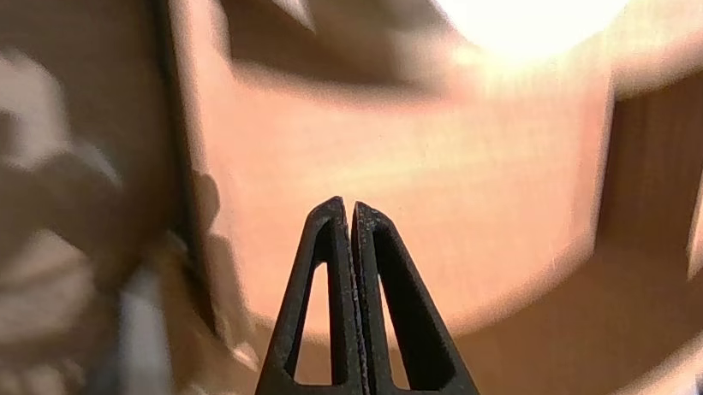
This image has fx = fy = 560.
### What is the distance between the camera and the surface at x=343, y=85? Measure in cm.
28.9 cm.

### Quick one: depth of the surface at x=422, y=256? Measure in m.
0.341 m.

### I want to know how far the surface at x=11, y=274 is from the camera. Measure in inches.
29.3 in.

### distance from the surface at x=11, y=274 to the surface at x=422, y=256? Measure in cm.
66.6 cm.

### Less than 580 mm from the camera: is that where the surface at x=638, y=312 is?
Yes.

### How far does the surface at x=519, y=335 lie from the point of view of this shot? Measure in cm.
34.3 cm.

